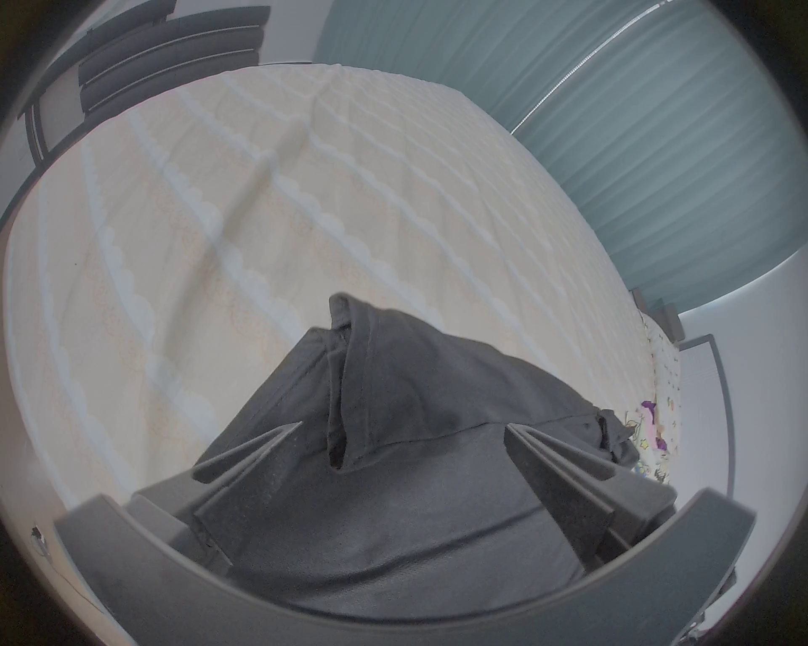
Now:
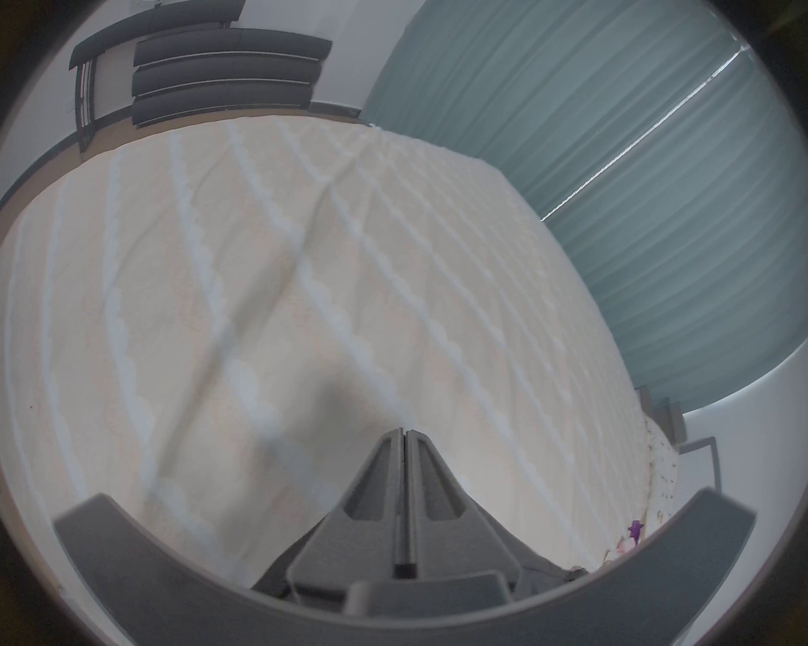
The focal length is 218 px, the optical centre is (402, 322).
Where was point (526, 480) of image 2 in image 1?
[520, 288]
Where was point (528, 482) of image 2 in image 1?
[522, 291]
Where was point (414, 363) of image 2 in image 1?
[403, 186]
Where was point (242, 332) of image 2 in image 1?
[279, 165]
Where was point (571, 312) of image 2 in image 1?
[542, 197]
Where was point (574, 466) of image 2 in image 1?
[566, 302]
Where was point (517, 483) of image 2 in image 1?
[512, 286]
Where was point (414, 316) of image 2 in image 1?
[397, 163]
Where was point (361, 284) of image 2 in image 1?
[355, 146]
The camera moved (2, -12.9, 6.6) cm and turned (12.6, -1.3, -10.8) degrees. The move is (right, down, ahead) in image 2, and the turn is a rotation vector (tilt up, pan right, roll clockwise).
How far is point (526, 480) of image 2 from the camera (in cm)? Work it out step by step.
Same point in image 1: (520, 288)
Lens distortion: too large to triangulate
Depth by eye: about 18.4 cm
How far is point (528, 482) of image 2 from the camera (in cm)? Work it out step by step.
Same point in image 1: (522, 291)
Lens distortion: too large to triangulate
Depth by eye: about 18.4 cm
